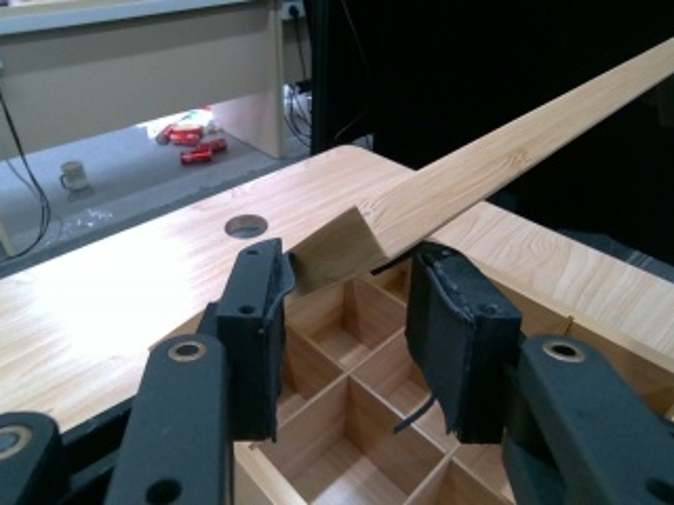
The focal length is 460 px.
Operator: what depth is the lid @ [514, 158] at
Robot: About 11.7 cm.
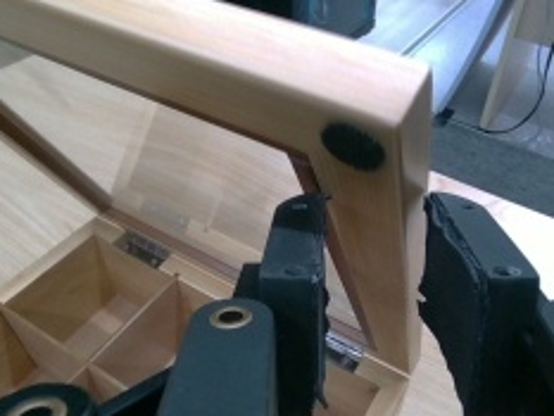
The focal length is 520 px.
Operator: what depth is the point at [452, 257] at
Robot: About 8.2 cm.
